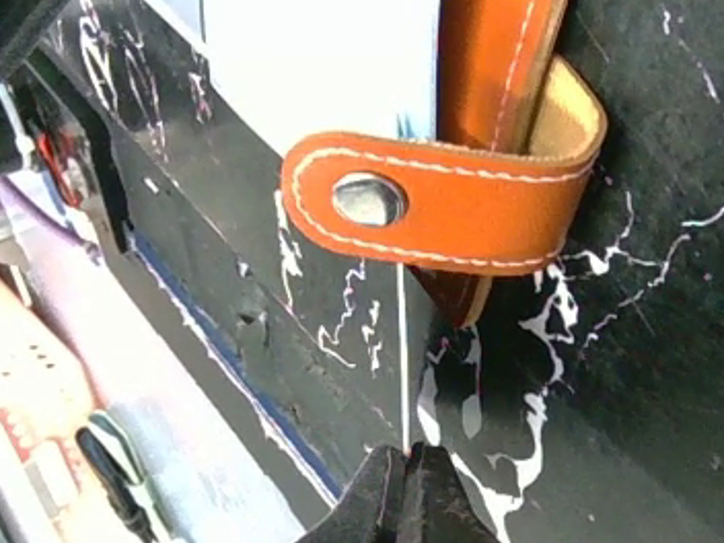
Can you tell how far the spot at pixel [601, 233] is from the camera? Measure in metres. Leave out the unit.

0.131

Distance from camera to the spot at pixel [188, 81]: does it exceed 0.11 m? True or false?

true

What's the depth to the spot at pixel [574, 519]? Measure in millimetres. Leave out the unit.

169

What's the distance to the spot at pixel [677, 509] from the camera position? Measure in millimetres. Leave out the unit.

139

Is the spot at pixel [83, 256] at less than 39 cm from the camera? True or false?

false

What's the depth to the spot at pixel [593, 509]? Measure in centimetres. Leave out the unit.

16.2

